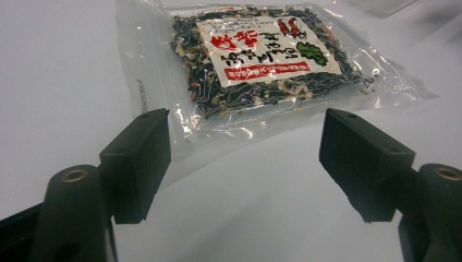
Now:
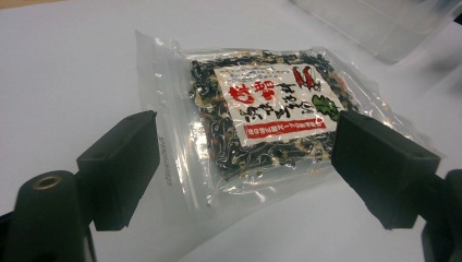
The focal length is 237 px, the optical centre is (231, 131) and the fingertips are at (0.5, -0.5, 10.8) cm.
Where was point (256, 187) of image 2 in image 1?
[236, 124]
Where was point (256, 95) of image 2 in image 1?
[239, 43]
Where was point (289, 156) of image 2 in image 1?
[271, 96]
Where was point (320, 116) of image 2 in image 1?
[305, 60]
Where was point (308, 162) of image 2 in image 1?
[291, 101]
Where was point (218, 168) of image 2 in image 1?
[198, 108]
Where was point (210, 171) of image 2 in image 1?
[189, 110]
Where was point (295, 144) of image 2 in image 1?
[278, 85]
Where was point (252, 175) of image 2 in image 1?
[232, 114]
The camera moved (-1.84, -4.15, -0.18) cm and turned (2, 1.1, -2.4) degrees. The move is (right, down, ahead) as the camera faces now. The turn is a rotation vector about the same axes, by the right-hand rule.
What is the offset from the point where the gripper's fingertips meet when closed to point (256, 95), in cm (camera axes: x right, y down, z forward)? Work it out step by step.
Same point in image 1: (239, 43)
Lens distortion: small
Corrected for the turn = (239, 43) rotated by (-2, -1.1, 2.4) degrees = (238, 53)
Disparity in y = 53 - 95 = -42 px
Pixels from centre = 53 - 131 = -78 px
Depth = (focal length * move down - pixels from centre * move ahead) / disparity = (237 * (-4.15) - (-78) * (-0.18)) / (-42) = (-983.55 - 14.04) / (-42) = -997.59 / (-42) = 23.8 cm
Right of the camera = (x - centre x) * depth / focal length = (256 - 231) * 23.8 / 237 = 2.5 cm
Down from the camera = (y - centre y) * depth / focal length = (95 - 131) * 23.8 / 237 = -3.6 cm
From the fingertips = (right, down, depth) - fingertips = (2.5, -3.6, 23.8) - (0.5, -0.5, 10.8) = (2.0, -3.1, 13.0) cm
If I closed now, would that point be between the fingertips? no
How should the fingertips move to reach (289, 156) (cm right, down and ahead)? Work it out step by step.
Same point in image 1: (271, 96)
Lens distortion: small
Corrected for the turn = (271, 96) rotated by (-2, -1.1, 2.4) degrees = (267, 106)
Disparity in y = 106 - 156 = -50 px
Pixels from centre = 106 - 131 = -25 px
Depth = (focal length * move down - pixels from centre * move ahead) / disparity = (237 * (-4.15) - (-25) * (-0.18)) / (-50) = (-983.55 - 4.5) / (-50) = -988.05 / (-50) = 19.8 cm
Right of the camera = (x - centre x) * depth / focal length = (289 - 231) * 19.8 / 237 = 4.8 cm
Down from the camera = (y - centre y) * depth / focal length = (156 - 131) * 19.8 / 237 = 2.1 cm
From the fingertips = (right, down, depth) - fingertips = (4.8, 2.1, 19.8) - (0.5, -0.5, 10.8) = (4.3, 2.6, 9.0) cm
If I closed now, would that point be between the fingertips? no
